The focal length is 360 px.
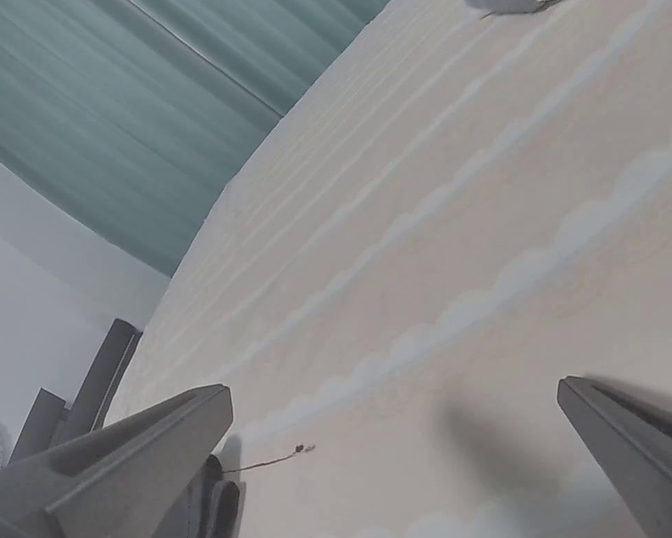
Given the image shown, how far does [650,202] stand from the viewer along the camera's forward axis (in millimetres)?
87

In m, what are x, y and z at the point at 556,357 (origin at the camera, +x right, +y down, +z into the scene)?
(0.066, 0.029, 0.098)

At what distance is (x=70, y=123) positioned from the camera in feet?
5.702

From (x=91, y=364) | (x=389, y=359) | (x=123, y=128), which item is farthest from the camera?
(x=91, y=364)

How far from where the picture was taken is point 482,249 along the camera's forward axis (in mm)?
145

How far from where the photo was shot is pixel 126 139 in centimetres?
179.6

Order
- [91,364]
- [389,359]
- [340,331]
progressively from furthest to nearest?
[91,364] → [340,331] → [389,359]

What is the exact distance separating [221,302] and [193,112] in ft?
5.094

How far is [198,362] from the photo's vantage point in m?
0.420

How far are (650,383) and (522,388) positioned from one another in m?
0.039

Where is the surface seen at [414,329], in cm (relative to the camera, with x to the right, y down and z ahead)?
(3.4, 2.7, 15.8)

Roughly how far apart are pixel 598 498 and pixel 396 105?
33.7 centimetres

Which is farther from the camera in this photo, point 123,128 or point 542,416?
point 123,128

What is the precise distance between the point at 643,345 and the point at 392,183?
194mm

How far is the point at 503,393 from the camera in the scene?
108 millimetres

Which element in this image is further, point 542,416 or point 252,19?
point 252,19

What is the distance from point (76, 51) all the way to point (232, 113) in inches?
36.50

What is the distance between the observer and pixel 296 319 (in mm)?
263

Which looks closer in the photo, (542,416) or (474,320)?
(542,416)

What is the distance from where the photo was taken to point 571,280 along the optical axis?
10.4 centimetres

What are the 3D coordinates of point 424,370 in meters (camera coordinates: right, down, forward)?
(0.035, 0.042, 0.141)

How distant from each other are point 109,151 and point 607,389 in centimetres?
236.7

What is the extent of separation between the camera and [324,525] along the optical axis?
14.2 centimetres
